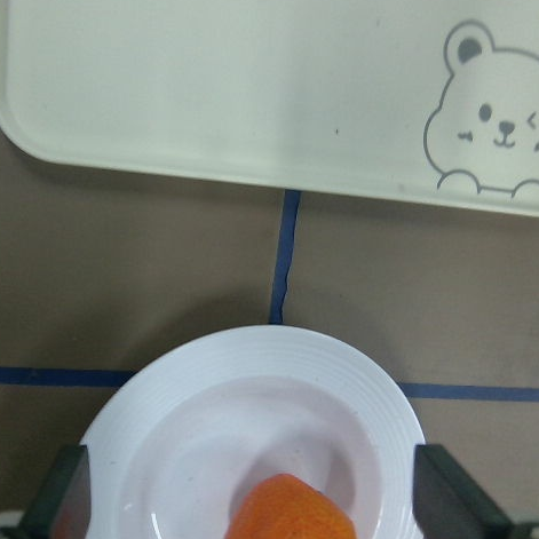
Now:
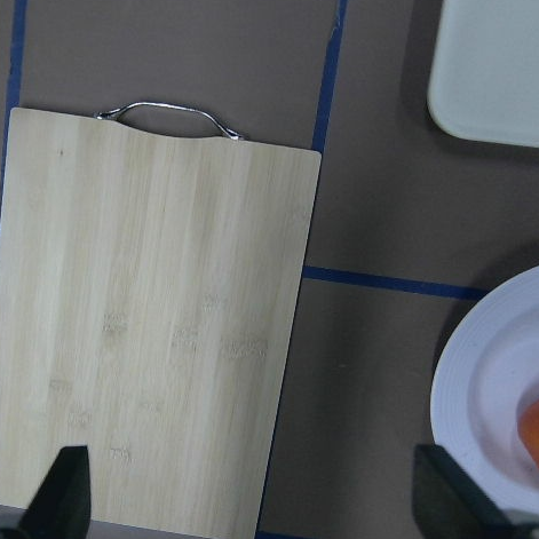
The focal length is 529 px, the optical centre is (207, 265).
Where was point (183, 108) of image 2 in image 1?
out of view
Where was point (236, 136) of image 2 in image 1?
out of view
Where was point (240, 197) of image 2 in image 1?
out of view
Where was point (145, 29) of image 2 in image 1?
out of view
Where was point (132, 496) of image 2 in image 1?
out of view
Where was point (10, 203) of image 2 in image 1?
out of view
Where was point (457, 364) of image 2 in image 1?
[107, 485]
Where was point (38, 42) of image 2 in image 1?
out of view
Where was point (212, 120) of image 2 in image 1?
out of view
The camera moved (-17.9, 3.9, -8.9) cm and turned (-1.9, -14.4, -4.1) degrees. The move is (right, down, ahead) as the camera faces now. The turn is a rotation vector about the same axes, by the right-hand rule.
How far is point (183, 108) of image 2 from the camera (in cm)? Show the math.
Match in image 1: out of view, so can't triangulate
Estimated depth ≈ 40.4 cm
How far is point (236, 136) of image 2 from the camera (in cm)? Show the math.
Match in image 1: out of view, so can't triangulate
Estimated depth ≈ 40.5 cm
